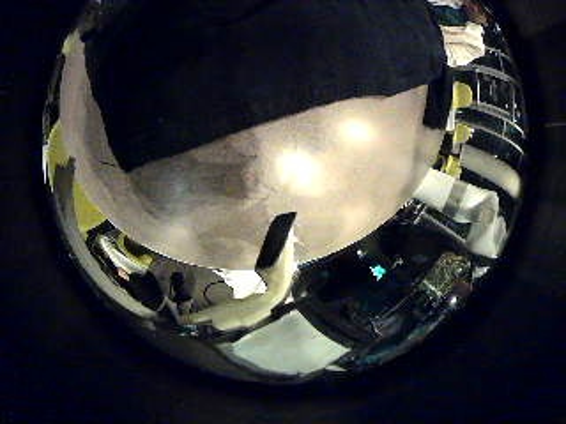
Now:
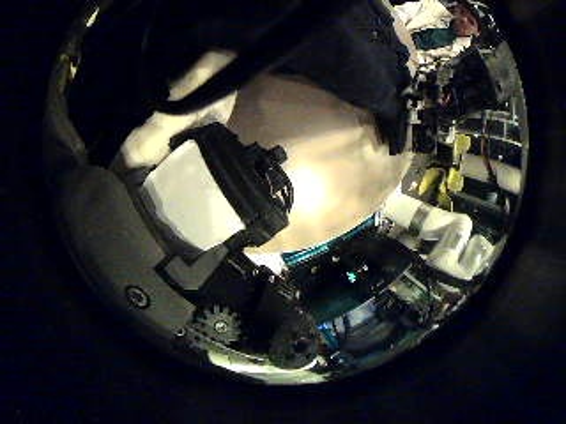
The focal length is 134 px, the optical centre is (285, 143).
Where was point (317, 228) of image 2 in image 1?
[364, 217]
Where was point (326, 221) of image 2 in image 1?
[377, 204]
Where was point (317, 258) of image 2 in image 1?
[336, 253]
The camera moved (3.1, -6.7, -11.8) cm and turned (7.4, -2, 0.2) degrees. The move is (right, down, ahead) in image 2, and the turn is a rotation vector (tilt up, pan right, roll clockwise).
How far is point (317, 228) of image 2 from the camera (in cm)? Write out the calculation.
In image 1: (364, 217)
Lens distortion: too large to triangulate
Depth ~ 22.6 cm
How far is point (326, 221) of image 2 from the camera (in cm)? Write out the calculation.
In image 1: (377, 204)
Lens distortion: too large to triangulate
Depth ~ 22.9 cm
